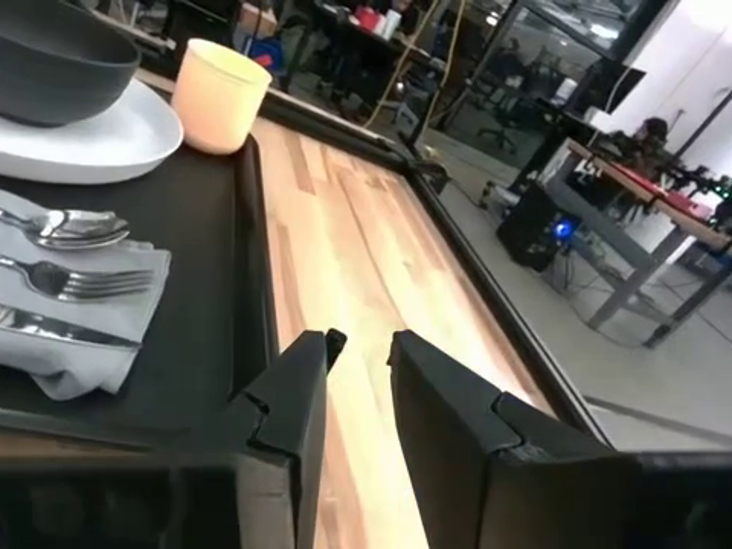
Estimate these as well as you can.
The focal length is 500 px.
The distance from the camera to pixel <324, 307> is 38.8cm.
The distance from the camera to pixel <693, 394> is 303.0cm.
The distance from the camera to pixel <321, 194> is 56.7cm.
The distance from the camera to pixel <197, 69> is 45.1cm.
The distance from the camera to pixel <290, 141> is 66.1cm.
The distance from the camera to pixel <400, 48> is 372.3cm.
